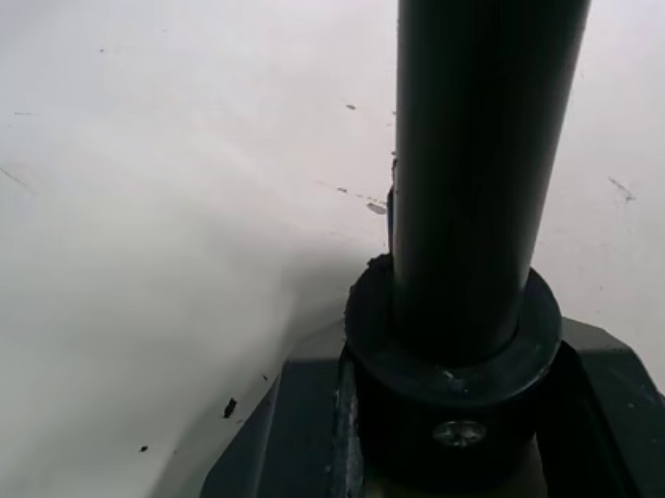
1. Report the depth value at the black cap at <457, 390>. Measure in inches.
about 2.8 in
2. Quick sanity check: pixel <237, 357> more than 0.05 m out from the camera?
yes
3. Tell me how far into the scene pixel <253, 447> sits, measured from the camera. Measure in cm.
about 6.7 cm
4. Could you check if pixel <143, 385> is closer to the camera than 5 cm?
no
